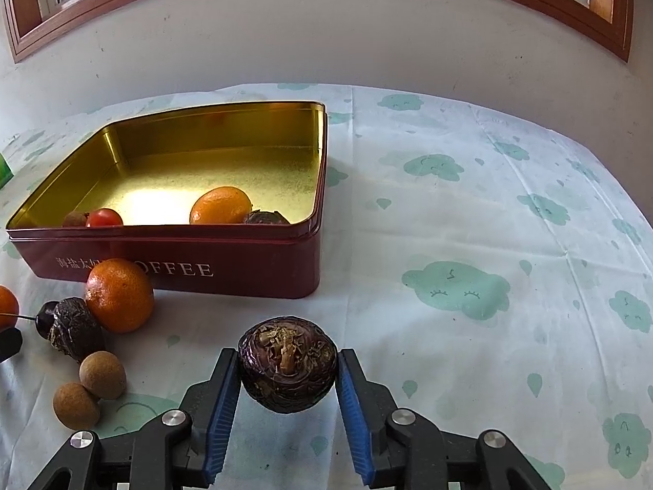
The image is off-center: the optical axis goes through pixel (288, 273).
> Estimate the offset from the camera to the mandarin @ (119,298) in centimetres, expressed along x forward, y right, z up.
14.6, -8.6, -1.1
